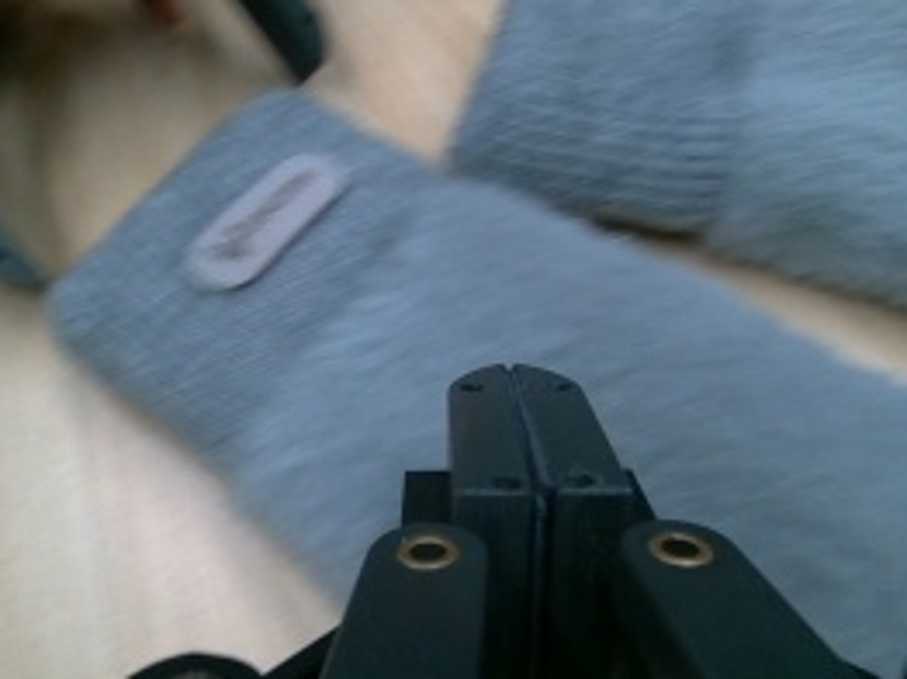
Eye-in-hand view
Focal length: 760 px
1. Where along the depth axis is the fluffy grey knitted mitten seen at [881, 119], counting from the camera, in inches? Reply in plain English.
The z-distance from the camera to the fluffy grey knitted mitten seen at [881, 119] is 6.3 inches.
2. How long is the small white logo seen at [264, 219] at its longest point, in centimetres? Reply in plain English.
The physical length of the small white logo seen at [264, 219] comes to roughly 4.3 centimetres.
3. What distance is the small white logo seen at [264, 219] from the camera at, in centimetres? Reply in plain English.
From where the picture was taken, the small white logo seen at [264, 219] is about 17.3 centimetres away.
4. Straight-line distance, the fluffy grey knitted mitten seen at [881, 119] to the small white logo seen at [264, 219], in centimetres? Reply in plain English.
The estimated distance from the small white logo seen at [264, 219] to the fluffy grey knitted mitten seen at [881, 119] is 13.6 centimetres.
